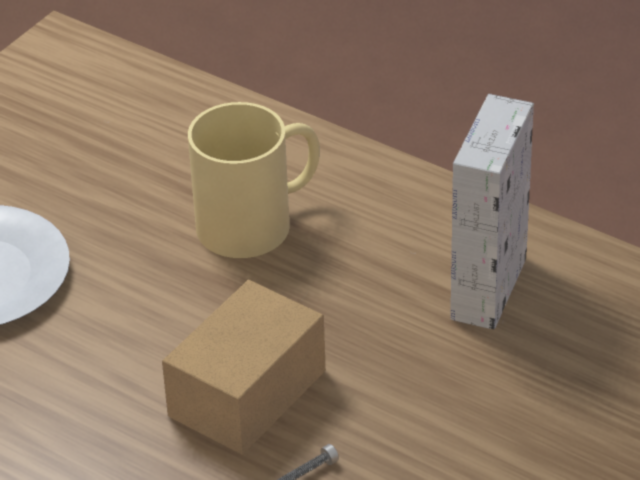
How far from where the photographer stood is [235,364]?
1.708 metres

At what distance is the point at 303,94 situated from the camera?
3.239 metres

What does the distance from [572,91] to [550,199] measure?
24.8 cm

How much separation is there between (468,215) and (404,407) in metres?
0.162

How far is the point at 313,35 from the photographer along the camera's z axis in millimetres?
3348

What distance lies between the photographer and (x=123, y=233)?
1924mm

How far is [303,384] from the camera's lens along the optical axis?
1765mm

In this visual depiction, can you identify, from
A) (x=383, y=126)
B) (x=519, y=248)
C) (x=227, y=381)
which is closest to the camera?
(x=227, y=381)

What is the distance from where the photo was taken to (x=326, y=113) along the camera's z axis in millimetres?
3204

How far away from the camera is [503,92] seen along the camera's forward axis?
3.229m

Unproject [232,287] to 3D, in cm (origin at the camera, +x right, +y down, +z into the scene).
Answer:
(-7.5, 4.0, 186.8)

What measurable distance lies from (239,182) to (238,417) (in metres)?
0.235

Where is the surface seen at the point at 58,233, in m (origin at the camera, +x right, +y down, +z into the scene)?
(-0.227, -0.006, 1.905)

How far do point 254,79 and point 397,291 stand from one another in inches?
57.00

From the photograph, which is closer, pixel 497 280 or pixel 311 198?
pixel 497 280

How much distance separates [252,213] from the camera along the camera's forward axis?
1.864m

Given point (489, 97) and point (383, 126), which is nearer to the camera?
point (489, 97)
